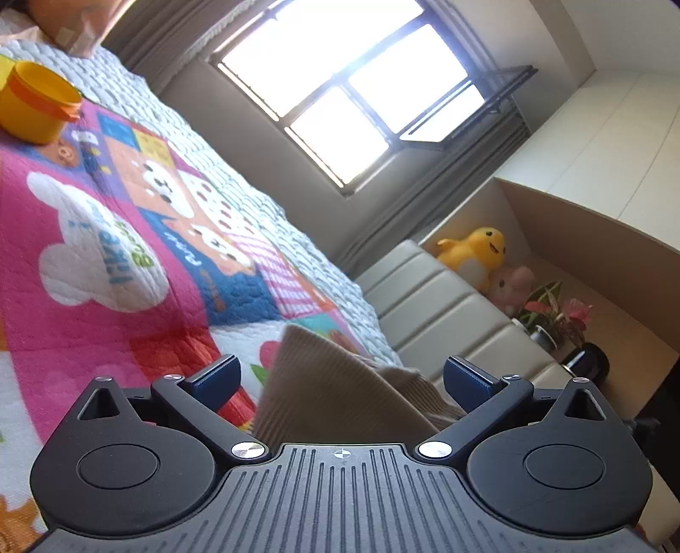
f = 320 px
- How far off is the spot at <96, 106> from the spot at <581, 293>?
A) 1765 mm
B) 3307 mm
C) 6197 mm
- A
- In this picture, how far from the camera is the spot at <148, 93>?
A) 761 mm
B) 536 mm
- A
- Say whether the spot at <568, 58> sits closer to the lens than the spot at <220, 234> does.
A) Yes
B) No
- B
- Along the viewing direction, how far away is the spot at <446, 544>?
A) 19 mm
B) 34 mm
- B
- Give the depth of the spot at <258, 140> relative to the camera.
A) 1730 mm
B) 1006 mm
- A
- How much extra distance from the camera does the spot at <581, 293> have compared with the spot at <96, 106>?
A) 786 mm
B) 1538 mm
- A
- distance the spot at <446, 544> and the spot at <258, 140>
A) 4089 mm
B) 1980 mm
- B
